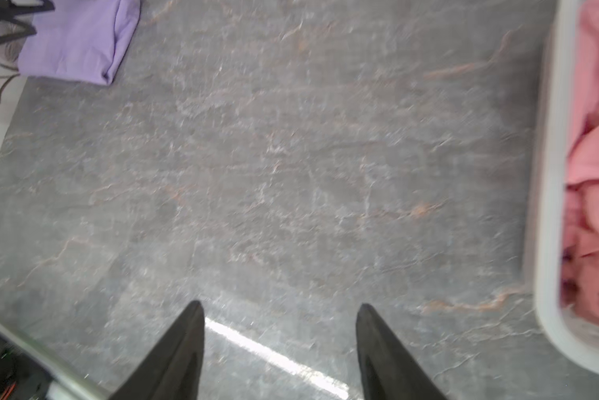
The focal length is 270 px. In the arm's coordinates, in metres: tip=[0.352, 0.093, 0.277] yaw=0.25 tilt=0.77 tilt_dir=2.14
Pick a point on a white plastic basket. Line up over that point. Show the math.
White plastic basket: pixel (553, 183)
Where the gripper would land: (339, 264)
Offset right in the picture ≈ 0.174 m
Offset up in the picture ≈ 0.066 m
Picture right, in the arm's axes = (cos(yaw), sin(yaw)) = (cos(0.25), sin(0.25)) = (0.969, 0.247)
Picture up, in the arm's axes = (-sin(yaw), cos(yaw)) = (-0.247, 0.969)
Move = offset right * picture right + offset up * picture up = 0.174 * (0.969, 0.247) + 0.066 * (-0.247, 0.969) = (0.152, 0.107) m
Target = tip + move = (0.352, 0.093) + (0.152, 0.107) = (0.504, 0.200) m
Distance to move = sqrt(0.152^2 + 0.107^2) = 0.186 m
Lined up to begin with (within 0.02 m)? 0.186 >= 0.02, so no
